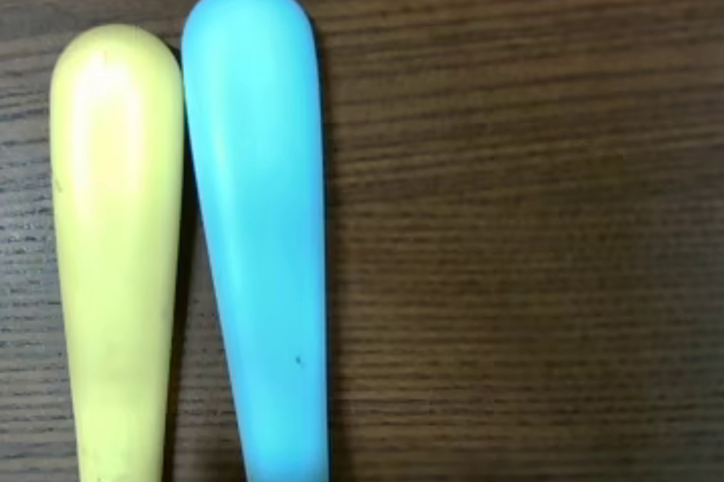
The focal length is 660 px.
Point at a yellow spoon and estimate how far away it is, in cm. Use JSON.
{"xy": [113, 89], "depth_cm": 10.7}
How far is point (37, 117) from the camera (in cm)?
11.5
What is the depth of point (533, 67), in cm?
11.4
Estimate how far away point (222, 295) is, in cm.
10.8
